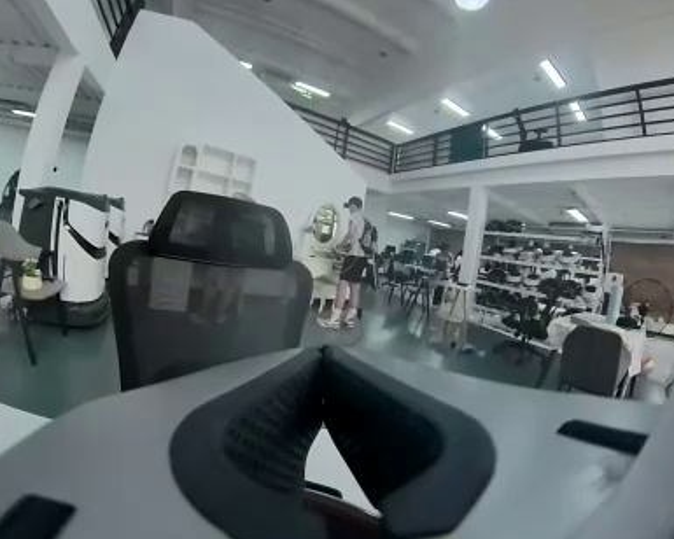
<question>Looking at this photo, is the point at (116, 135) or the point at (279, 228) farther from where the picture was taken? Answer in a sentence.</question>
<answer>Checking the point at (116, 135) against the point at (279, 228), the farther from the camera turns out to be the point at (116, 135).</answer>
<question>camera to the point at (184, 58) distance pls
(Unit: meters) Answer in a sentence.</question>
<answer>From the viewpoint of this photo, the point at (184, 58) is 2.38 metres away.</answer>
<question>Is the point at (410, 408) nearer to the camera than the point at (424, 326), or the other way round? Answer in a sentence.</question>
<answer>Looking at the point at (424, 326) and the point at (410, 408), the camera sits closer to the point at (410, 408).</answer>
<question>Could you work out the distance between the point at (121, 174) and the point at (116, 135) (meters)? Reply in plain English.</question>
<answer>Straight-line distance, the point at (121, 174) to the point at (116, 135): 0.49 metres.</answer>
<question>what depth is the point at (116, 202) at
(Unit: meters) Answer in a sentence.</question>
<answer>The depth of the point at (116, 202) is 2.18 metres.</answer>
